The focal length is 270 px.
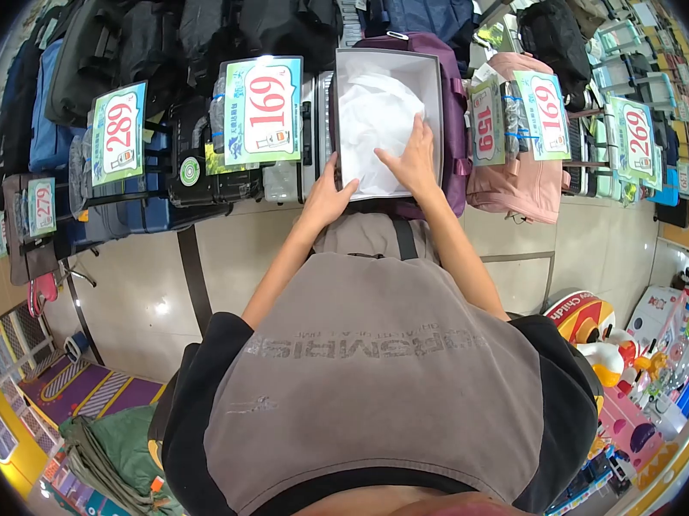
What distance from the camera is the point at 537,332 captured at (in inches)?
10.21

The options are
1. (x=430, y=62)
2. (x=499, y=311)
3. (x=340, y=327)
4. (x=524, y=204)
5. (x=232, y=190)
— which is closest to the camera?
(x=340, y=327)

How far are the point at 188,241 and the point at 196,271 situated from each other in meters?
0.210

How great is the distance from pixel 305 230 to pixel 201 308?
1.621m

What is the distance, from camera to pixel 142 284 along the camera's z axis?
173.8 centimetres

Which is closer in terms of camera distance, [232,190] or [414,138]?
[414,138]

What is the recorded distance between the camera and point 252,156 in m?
0.433

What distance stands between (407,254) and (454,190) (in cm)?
25.1

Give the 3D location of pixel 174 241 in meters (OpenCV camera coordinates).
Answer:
(-1.160, -0.111, 1.539)

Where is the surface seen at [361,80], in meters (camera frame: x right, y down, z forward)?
(0.034, -0.366, 0.459)

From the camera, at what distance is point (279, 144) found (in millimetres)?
442

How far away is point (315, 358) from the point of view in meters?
0.219

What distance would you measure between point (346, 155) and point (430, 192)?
0.203 m

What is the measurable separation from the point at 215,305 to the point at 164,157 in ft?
3.824

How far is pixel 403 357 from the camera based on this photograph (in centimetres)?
21.7

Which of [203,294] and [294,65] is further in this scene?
[203,294]

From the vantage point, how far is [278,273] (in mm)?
425

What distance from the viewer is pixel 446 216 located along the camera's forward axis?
0.414 m

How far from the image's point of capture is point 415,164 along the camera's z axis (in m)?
0.438

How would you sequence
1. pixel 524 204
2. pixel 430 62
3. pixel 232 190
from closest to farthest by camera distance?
pixel 430 62, pixel 524 204, pixel 232 190

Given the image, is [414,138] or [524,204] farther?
[524,204]

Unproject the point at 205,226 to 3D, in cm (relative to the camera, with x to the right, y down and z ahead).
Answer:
(-88.2, -20.2, 150.9)

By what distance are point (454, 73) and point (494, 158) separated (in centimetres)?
22.7
